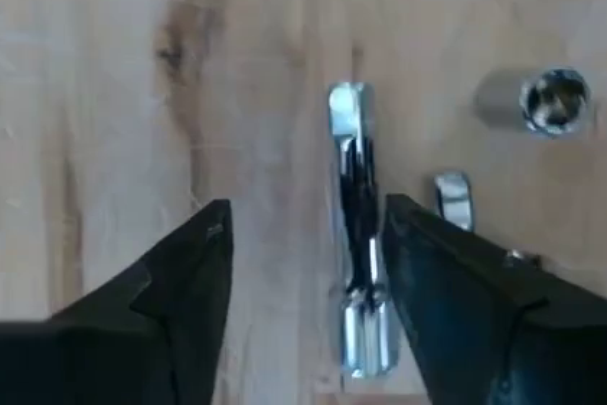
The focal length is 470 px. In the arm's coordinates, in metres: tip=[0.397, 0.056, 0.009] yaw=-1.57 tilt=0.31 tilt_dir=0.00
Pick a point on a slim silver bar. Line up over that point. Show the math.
Slim silver bar: pixel (353, 216)
Going straight down, the gripper lands at: (297, 212)
Gap right in the image ≈ 0.015 m
Gap up in the image ≈ 0.000 m
Image right, in the arm's axes = (cos(yaw), sin(yaw)) = (cos(-1.57), sin(-1.57)) = (0.001, -1.000)
Image up, in the arm's axes = (-sin(yaw), cos(yaw)) = (1.000, 0.001)
Move = gap right * image right + gap up * image up = 0.015 * (0.001, -1.000) + 0.000 * (1.000, 0.001) = (0.000, -0.015) m
Goal = tip + move = (0.397, 0.056) + (0.000, -0.015) = (0.397, 0.041) m
Distance to move = sqrt(0.000^2 + (-0.015)^2) = 0.015 m
Already lined up (within 0.02 m)? 0.015 < 0.02, so yes
